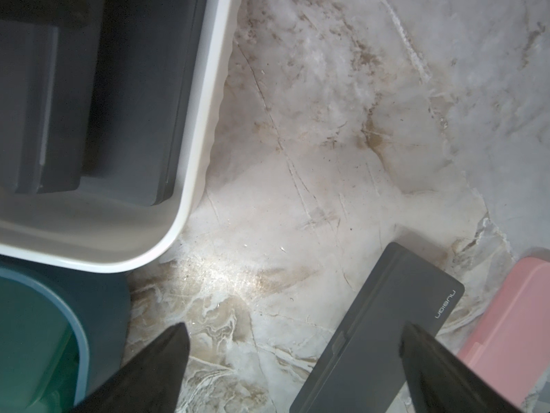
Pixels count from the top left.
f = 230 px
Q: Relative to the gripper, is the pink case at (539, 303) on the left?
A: No.
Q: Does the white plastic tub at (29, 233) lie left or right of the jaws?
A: left
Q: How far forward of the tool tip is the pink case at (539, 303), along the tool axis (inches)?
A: 3.8
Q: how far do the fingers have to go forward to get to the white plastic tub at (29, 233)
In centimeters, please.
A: 5.6
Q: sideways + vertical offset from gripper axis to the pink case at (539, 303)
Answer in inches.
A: 9.1 right, then 3.4 down
